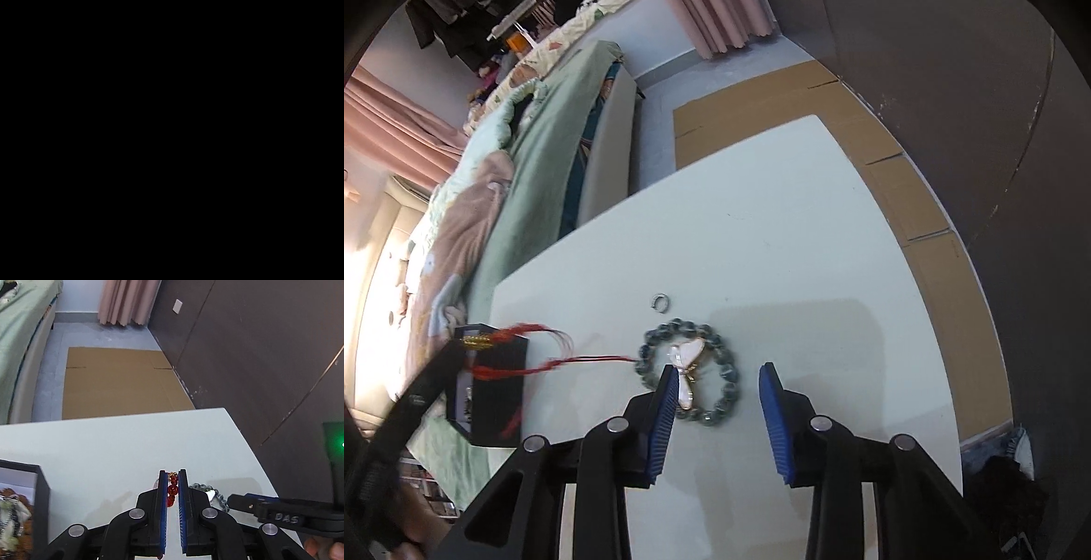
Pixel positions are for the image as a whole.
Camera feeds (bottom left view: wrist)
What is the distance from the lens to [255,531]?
67 mm

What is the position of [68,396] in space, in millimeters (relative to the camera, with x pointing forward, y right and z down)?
(855, -504, -121)

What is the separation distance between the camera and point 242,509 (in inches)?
7.49

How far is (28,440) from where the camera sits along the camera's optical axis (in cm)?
20.9

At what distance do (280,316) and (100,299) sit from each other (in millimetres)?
1386

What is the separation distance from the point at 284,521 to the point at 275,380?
2.072 feet

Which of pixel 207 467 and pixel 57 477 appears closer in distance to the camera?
pixel 57 477

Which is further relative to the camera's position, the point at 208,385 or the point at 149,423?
the point at 208,385

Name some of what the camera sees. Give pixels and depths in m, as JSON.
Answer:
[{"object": "white table", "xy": [94, 451], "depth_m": 0.239}, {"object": "dark wardrobe wall", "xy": [281, 319], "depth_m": 0.569}]

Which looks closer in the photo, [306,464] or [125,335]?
[306,464]

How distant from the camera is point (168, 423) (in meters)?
0.31

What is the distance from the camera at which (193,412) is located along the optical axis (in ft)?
1.15

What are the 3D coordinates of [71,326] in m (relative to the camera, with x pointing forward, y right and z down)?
(1.312, -0.813, -0.768)

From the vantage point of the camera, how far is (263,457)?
70.2 cm

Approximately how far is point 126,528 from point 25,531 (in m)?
0.14

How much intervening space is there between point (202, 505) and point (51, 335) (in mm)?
1554

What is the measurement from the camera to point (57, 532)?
0.15 meters

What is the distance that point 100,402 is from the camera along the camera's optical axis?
0.90 metres
